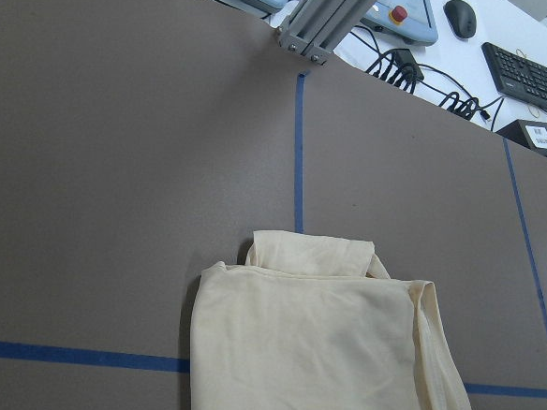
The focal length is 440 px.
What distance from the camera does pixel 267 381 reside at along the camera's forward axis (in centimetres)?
35.0

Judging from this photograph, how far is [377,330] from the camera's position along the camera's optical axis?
0.43 m

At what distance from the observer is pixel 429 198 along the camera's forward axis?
559 mm

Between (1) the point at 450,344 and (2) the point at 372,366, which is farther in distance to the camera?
(1) the point at 450,344

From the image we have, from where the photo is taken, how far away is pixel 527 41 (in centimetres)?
122.7

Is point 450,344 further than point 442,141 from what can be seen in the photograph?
No

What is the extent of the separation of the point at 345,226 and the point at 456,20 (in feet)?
2.63

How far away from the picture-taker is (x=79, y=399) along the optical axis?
28.9cm

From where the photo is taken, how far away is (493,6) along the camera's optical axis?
1207 mm

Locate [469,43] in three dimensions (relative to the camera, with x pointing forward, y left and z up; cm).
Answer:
(104.0, -46.7, 38.5)

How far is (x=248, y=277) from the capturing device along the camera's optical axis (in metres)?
0.38

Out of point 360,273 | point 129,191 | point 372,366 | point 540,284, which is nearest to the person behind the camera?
point 129,191

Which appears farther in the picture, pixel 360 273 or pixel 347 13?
pixel 347 13

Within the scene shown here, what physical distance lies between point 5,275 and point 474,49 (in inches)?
42.53

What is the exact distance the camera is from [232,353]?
347 millimetres

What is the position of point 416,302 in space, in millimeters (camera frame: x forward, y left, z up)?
(469, -155, -106)

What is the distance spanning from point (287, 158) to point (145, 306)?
21.6 centimetres

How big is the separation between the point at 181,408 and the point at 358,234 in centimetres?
25.3

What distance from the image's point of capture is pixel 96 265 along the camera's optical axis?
1.081 feet

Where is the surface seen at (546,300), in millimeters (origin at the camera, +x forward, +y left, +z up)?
(596, -378, -133)

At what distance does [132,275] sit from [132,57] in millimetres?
214

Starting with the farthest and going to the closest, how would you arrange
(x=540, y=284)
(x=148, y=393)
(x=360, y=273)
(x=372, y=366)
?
1. (x=540, y=284)
2. (x=360, y=273)
3. (x=372, y=366)
4. (x=148, y=393)

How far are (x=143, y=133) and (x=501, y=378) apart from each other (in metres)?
0.47
